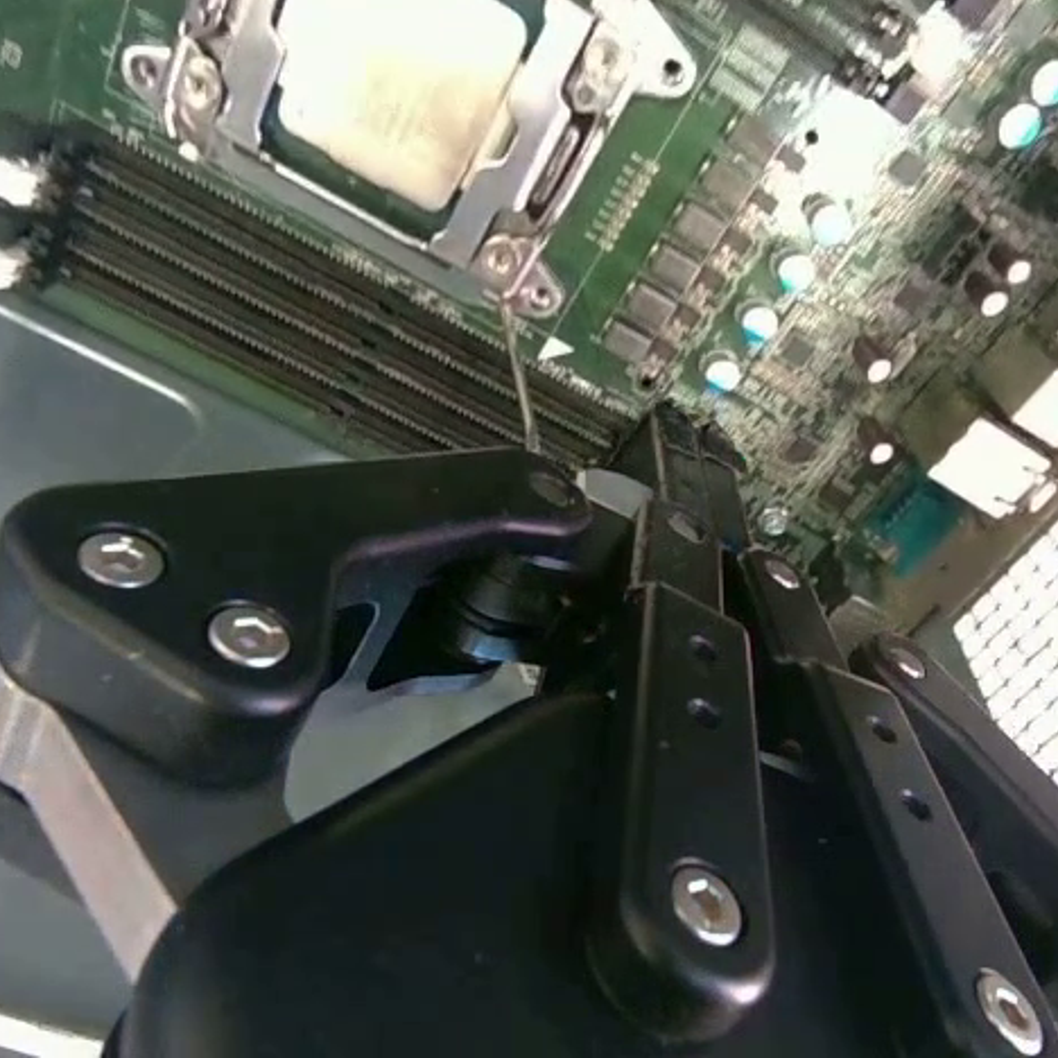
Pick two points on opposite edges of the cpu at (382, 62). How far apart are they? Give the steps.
Real size ~ 4.4 cm
Endpoints: (284, 10), (491, 121)
Size in pixels = sqrt((491 - 284)**2 + (121 - 10)**2) = 235 px
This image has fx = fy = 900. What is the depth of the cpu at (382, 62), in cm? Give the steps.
Depth = focal length * real size / size in pixels = 900 * 4.4 / 235 = 16.9 cm
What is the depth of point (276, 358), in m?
0.216
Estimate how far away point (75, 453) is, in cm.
21.3
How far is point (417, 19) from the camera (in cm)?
17.2
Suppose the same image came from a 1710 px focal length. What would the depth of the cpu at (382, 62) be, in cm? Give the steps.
Depth = focal length * real size / size in pixels = 1710 * 4.4 / 235 = 32.0 cm
